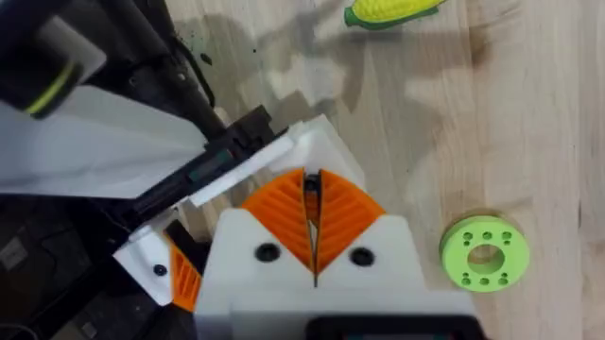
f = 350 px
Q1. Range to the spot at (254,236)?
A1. 5.8 in

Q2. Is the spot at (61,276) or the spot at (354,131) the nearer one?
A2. the spot at (354,131)

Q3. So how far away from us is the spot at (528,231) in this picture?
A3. 14.8 in

